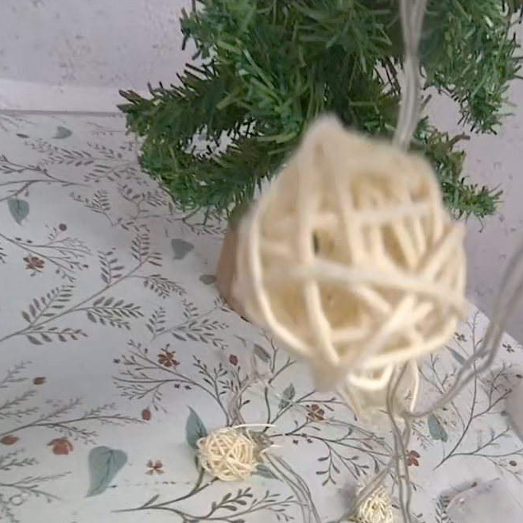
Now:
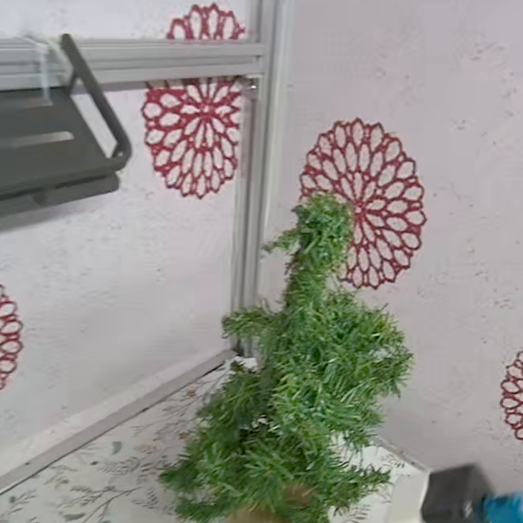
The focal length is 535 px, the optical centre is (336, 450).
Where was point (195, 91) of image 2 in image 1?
out of view
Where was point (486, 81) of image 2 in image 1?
out of view
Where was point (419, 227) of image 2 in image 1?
out of view
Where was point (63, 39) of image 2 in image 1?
out of view
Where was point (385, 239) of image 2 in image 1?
out of view
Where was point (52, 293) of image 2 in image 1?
out of view
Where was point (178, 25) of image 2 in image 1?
out of view
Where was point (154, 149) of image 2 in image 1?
out of view
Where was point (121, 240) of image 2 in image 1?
out of view
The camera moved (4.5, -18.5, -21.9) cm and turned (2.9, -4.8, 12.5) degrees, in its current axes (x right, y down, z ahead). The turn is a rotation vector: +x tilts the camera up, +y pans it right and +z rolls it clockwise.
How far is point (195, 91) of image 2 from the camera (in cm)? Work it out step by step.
In image 1: out of view, so can't triangulate
Depth by eye ≈ 61.8 cm
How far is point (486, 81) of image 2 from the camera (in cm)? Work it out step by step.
In image 1: out of view, so can't triangulate
Depth by eye ≈ 59.8 cm
